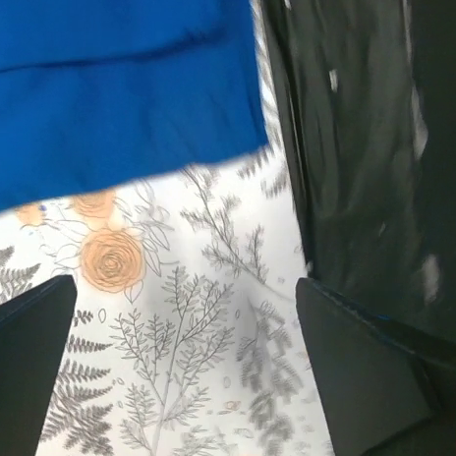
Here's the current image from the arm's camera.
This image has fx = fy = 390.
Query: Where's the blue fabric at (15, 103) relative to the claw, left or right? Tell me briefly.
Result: I'd say left.
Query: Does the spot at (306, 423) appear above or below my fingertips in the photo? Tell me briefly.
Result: The spot at (306, 423) appears below the fingertips in the photo.
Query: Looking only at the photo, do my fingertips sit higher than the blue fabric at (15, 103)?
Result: No.
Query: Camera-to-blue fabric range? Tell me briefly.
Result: It's 211 mm away.
